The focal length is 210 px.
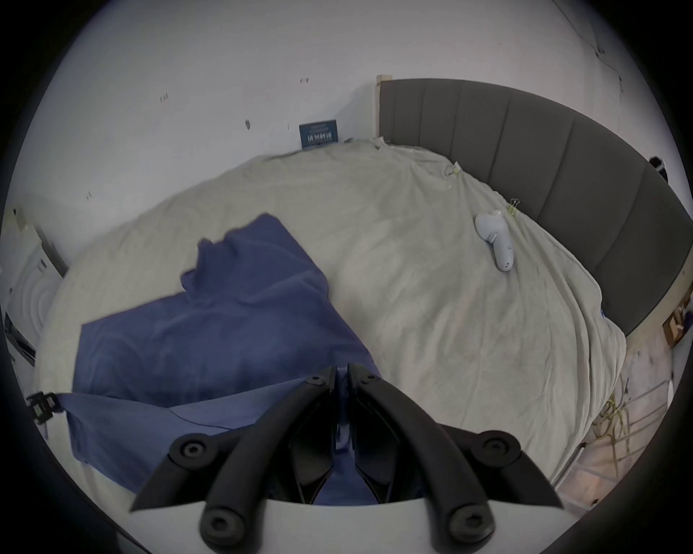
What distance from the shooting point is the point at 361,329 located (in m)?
0.223

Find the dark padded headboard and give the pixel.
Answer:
(544, 157)

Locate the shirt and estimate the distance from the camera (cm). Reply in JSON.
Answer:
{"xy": [209, 330], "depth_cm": 21.1}

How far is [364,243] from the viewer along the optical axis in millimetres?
306

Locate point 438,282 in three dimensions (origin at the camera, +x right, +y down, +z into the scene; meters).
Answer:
(0.123, 0.006, 0.257)

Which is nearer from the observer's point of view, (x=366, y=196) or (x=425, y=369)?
(x=425, y=369)

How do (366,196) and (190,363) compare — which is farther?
(366,196)

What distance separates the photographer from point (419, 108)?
494 mm

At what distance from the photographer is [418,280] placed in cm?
26.0

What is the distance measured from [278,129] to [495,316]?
3.248ft

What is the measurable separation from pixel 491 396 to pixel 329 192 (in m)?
0.454

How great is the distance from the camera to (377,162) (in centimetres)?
52.8

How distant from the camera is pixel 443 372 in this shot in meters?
0.188

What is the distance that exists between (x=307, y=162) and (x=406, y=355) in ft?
2.096

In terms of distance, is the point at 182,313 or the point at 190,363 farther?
the point at 182,313

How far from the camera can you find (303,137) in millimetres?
784

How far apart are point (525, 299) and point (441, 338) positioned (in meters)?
0.163

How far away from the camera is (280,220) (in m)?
0.366

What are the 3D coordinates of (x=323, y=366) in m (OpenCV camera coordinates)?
(-0.022, 0.084, 0.182)
